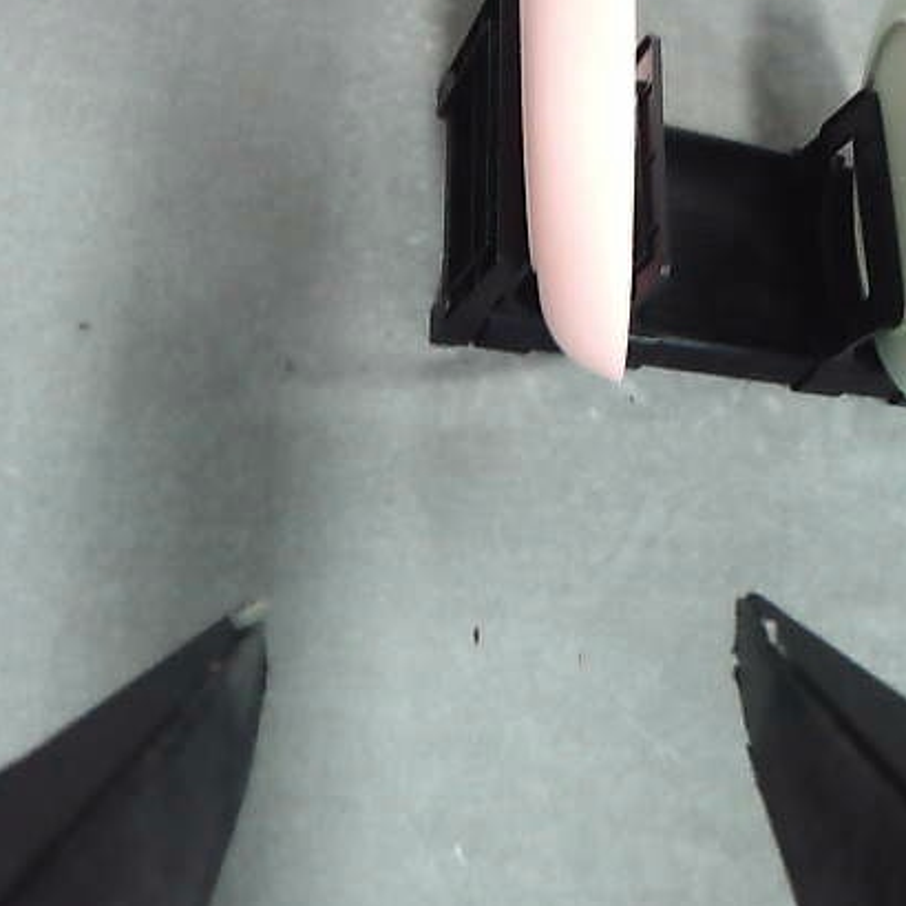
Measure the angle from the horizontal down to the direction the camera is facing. Around 68 deg
